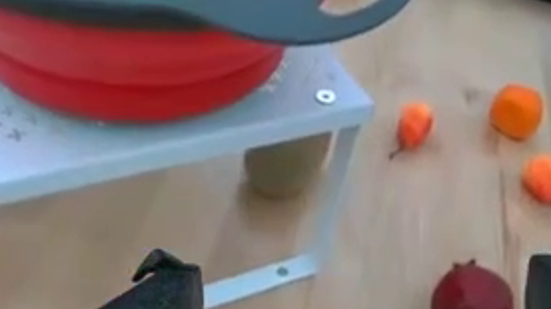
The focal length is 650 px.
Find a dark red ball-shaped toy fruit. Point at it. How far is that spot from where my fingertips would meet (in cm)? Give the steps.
Where the fingertips would meet: pixel (362, 278), depth ≈ 11.0 cm
Dark red ball-shaped toy fruit: pixel (472, 300), depth ≈ 35.9 cm
Forward = object depth - fingertip depth = 35.9 - 11.0 = 24.9 cm
Right of the fingertips ≈ 8.4 cm
Down from the fingertips ≈ 5.6 cm
Straight-line distance = √(forward² + right² + down²) = √(24.9² + 8.4² + 5.6²) = 26.9 cm
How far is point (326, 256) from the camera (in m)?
0.403
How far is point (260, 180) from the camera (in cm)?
42.7
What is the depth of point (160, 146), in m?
0.262
